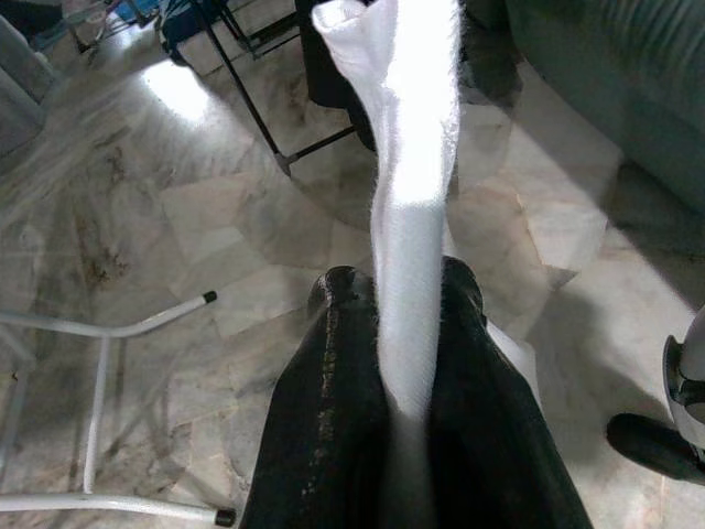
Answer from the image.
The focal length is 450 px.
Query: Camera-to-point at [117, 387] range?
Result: 0.98 meters
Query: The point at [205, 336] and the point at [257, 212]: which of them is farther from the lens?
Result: the point at [257, 212]
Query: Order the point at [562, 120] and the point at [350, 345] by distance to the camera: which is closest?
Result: the point at [350, 345]
